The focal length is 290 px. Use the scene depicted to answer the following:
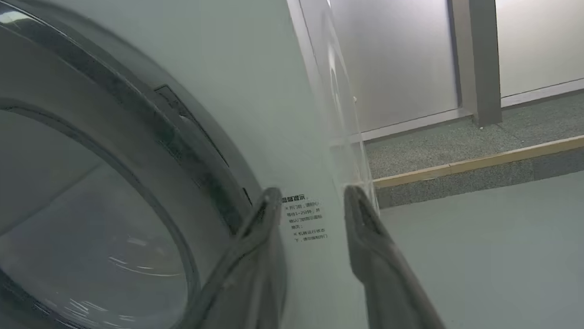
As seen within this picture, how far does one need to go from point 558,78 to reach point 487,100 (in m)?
0.332

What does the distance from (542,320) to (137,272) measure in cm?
72.0

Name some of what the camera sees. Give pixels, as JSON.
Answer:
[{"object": "round glossy black glass door", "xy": [54, 207]}]

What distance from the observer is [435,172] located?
0.916 m

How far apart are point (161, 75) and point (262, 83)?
78mm

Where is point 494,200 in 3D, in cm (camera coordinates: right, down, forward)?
(63.1, 11.3, 85.7)

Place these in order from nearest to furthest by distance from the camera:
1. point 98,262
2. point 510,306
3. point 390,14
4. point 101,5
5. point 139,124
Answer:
point 139,124
point 101,5
point 98,262
point 510,306
point 390,14

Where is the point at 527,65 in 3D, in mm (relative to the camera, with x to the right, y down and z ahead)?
(900, -379, 1013)

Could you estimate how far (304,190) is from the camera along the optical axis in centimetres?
24.5

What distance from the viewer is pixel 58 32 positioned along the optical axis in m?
0.170

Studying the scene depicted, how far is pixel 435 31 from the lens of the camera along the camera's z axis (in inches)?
40.45

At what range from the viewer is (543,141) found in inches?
32.74

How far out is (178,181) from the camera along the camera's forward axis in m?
0.196

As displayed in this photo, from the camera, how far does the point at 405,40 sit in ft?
3.478

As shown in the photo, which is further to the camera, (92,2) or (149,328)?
(149,328)

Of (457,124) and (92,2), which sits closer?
(92,2)

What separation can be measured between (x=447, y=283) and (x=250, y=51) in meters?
0.720

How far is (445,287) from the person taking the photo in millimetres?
669
